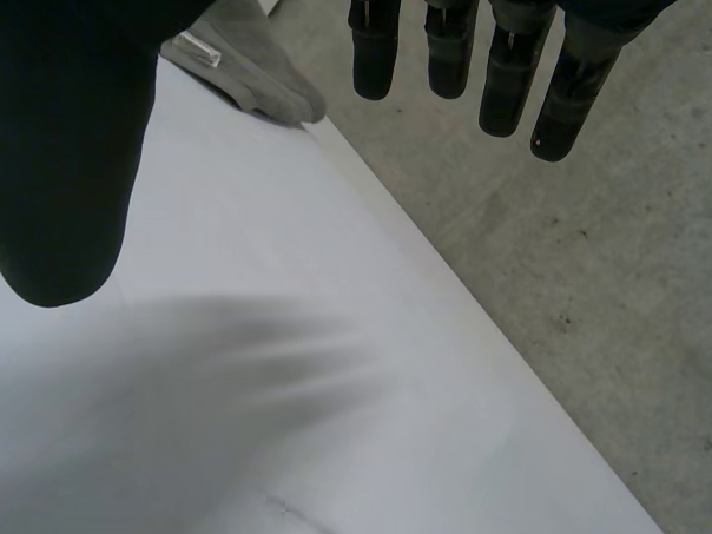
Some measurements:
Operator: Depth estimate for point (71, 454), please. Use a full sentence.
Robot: The camera sees point (71, 454) at a depth of 0.146 meters.
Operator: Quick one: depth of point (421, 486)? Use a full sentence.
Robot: The estimated depth of point (421, 486) from the camera is 0.263 meters.
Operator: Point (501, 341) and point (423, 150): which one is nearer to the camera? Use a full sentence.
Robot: Between point (501, 341) and point (423, 150), the one closer to the camera is point (501, 341).
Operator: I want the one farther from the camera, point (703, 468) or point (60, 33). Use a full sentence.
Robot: In terms of distance to the camera, between point (703, 468) and point (60, 33) the larger belongs to point (703, 468).
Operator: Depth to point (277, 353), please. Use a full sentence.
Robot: In camera coordinates, point (277, 353) has a depth of 0.255 meters.
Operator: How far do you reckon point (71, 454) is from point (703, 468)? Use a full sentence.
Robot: Point (71, 454) and point (703, 468) are 0.645 meters apart.
